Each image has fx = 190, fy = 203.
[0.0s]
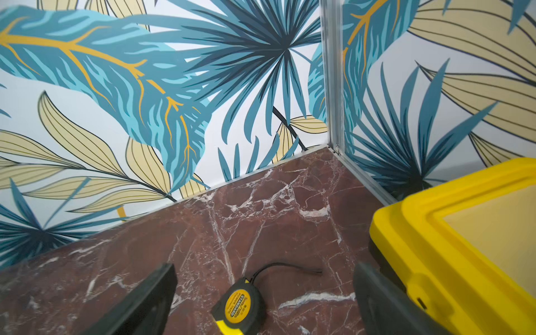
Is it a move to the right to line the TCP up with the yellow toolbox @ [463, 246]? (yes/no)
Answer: Yes
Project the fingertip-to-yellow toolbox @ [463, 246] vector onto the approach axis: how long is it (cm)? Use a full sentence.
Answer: Ignoring sideways offset, the yellow toolbox @ [463, 246] is ahead of the fingertips along the approach axis by 3.7 centimetres.
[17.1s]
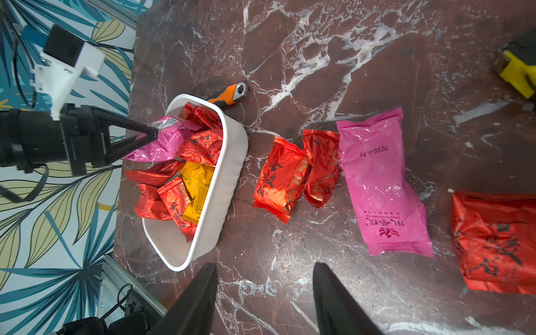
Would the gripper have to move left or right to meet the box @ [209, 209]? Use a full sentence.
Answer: The side of the gripper that the box @ [209, 209] is on is the left.
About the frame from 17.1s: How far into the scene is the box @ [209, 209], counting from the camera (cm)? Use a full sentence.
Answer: Along the camera's viewing axis, the box @ [209, 209] is 26.5 centimetres out.
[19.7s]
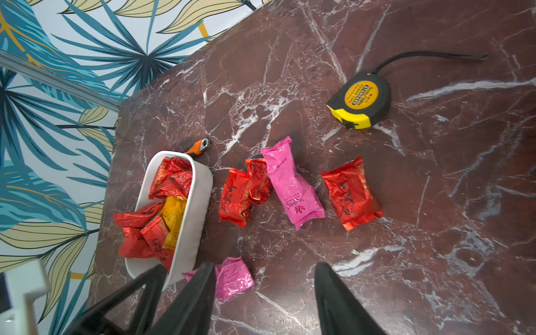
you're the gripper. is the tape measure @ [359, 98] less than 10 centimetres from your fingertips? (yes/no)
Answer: No
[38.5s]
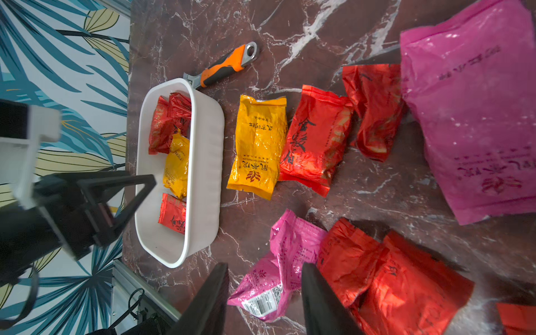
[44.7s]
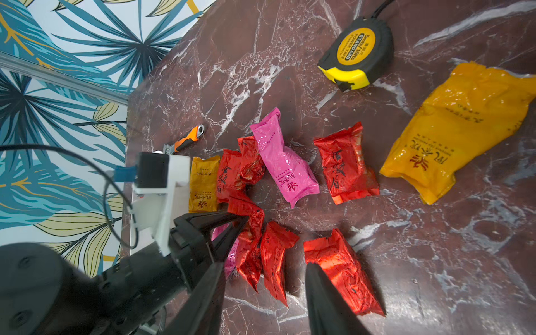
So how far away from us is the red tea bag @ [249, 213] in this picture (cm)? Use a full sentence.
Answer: The red tea bag @ [249, 213] appears at a camera distance of 27.3 centimetres.
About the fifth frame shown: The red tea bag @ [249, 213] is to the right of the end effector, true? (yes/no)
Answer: No
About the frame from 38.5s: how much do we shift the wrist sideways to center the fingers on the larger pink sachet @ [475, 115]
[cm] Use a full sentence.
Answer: The left/right gap between the gripper fingers and the larger pink sachet @ [475, 115] measures 12.2 centimetres right.
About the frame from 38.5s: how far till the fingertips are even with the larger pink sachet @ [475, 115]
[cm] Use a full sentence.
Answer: Projected onto the approach axis, the distance from the fingertips to the larger pink sachet @ [475, 115] comes to 4.8 centimetres.
